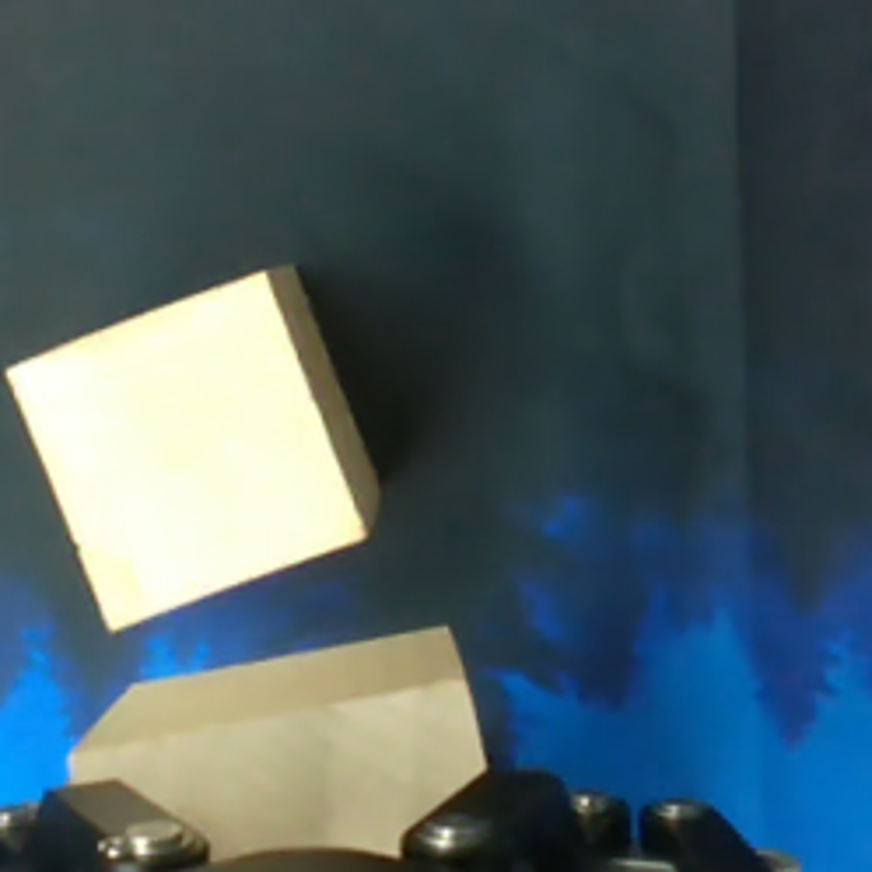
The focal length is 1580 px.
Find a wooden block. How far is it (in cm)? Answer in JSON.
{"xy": [187, 411], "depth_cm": 32.2}
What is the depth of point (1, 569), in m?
0.388
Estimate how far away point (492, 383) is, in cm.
37.5
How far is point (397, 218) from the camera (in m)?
0.374
